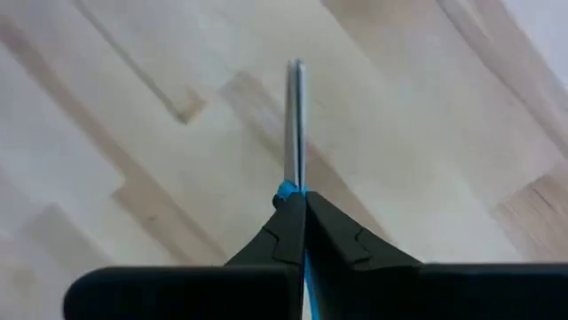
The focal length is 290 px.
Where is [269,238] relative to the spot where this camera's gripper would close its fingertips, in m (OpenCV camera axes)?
(-0.014, 0.001, -0.040)

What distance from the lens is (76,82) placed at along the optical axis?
145mm

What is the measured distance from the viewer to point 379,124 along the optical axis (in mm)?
136

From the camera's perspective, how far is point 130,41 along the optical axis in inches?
5.46

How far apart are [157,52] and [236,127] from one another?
2.06 inches

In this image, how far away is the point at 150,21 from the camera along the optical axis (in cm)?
13.6

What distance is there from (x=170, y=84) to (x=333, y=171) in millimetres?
90

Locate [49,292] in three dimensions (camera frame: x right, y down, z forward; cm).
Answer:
(-13.8, 7.9, 17.0)

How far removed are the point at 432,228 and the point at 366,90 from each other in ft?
0.246

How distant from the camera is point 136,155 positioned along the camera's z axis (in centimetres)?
14.9

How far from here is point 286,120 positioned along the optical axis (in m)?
0.139

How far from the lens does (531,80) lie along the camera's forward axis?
0.414 feet

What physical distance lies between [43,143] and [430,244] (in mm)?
208

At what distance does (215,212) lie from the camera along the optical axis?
151 millimetres

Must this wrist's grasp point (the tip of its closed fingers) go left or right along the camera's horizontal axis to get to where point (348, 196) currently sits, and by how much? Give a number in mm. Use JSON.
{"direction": "right", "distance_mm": 22}

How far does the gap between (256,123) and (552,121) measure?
134mm

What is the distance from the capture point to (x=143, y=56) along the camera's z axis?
5.49 inches

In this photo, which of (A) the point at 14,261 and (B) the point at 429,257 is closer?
(B) the point at 429,257

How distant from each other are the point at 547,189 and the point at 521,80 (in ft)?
0.173

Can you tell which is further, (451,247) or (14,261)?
(14,261)

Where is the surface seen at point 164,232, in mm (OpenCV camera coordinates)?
(-64, 40, 156)

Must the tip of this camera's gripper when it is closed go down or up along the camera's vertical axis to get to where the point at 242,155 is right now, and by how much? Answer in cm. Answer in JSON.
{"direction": "up", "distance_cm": 2.0}

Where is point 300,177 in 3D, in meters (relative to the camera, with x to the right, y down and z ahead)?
(0.009, 0.009, 0.140)

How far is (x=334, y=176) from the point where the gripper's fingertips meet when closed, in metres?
0.037
